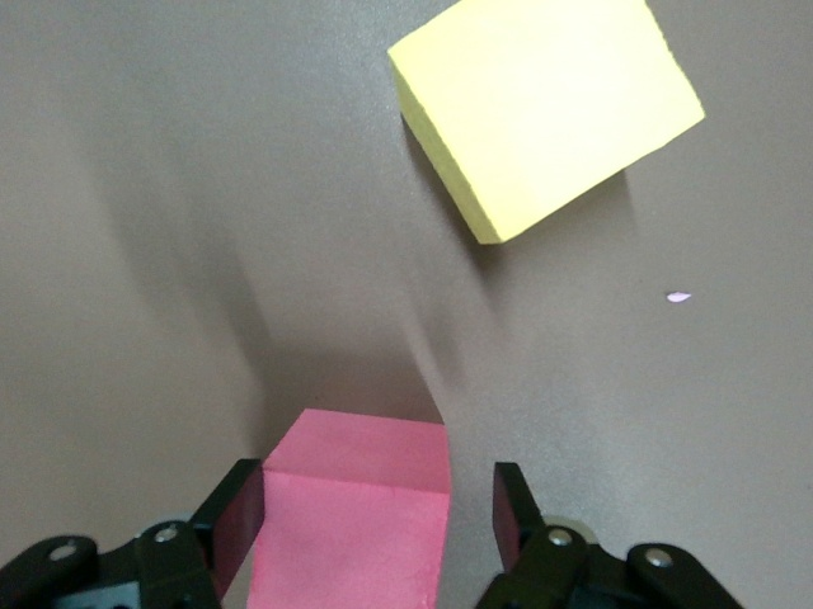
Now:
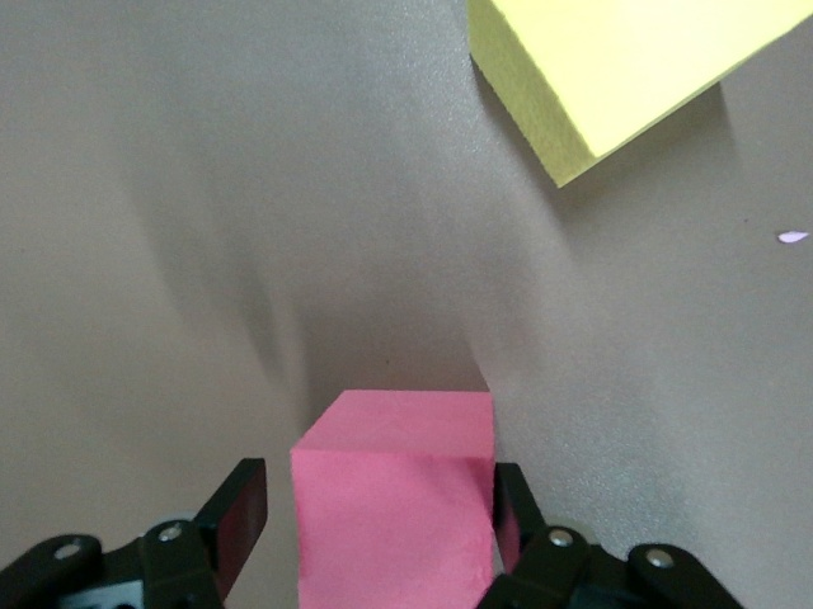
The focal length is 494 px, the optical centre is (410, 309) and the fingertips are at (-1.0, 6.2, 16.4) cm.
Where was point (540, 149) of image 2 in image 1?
[462, 210]
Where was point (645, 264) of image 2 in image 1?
[556, 315]
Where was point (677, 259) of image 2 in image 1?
[583, 312]
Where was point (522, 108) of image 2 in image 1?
[446, 175]
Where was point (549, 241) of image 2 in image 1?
[471, 290]
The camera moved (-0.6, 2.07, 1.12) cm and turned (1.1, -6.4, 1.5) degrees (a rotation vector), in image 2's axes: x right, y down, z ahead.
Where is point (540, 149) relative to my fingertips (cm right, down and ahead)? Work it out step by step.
Same point in image 1: (462, 210)
Lens distortion: small
Corrected for the turn = (462, 210) rotated by (-1.1, 6.4, -1.5) degrees = (516, 216)
Parallax in y = 216 − 149 = 67 px
Pixels from centre = 216 − 309 = -93 px
Depth = (focal length × move down − pixels from centre × move ahead) ÷ parallax = (494 × 2.07 − (-93) × 1.12) ÷ 67 = (1022.58 − (-104.16)) ÷ 67 = 1126.74 ÷ 67 = 16.8 cm
Right of the camera = (x − centre x) × depth ÷ focal length = (540 − 410) × 16.8 ÷ 494 = 4.4 cm
Down from the camera = (y − centre y) × depth ÷ focal length = (149 − 309) × 16.8 ÷ 494 = -5.4 cm
Offset = (right, down, depth) − fingertips = (4.4, -5.4, 16.8) − (-1.0, 6.2, 16.4) = (5.4, -11.6, 0.4) cm
If I closed now, would that point be between the fingertips? no
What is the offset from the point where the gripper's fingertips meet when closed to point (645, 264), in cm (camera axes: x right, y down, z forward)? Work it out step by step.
Same point in image 1: (556, 315)
Lens distortion: small
Corrected for the turn = (556, 315) rotated by (-1.1, 6.4, -1.5) degrees = (619, 320)
Parallax in y = 320 − 264 = 56 px
Pixels from centre = 320 − 309 = 11 px
Depth = (focal length × move down − pixels from centre × move ahead) ÷ parallax = (494 × 2.07 − 11 × 1.12) ÷ 56 = (1022.58 − 12.32) ÷ 56 = 1010.26 ÷ 56 = 18.0 cm
Right of the camera = (x − centre x) × depth ÷ focal length = (645 − 410) × 18.0 ÷ 494 = 8.6 cm
Down from the camera = (y − centre y) × depth ÷ focal length = (264 − 309) × 18.0 ÷ 494 = -1.6 cm
Offset = (right, down, depth) − fingertips = (8.6, -1.6, 18.0) − (-1.0, 6.2, 16.4) = (9.6, -7.8, 1.6) cm
If I closed now, would that point be between the fingertips? no
